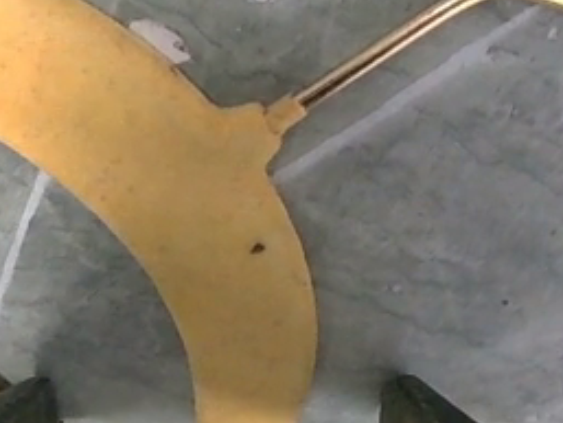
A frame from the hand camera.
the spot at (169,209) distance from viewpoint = 12.4 centimeters
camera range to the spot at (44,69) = 11.1 centimeters
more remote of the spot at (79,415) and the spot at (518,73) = the spot at (79,415)
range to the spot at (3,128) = 11.6 centimeters
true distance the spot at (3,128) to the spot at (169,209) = 2.5 centimeters
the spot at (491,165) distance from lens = 12.5 centimeters
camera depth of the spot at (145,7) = 10.9 centimeters
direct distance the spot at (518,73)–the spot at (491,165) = 1.4 centimeters
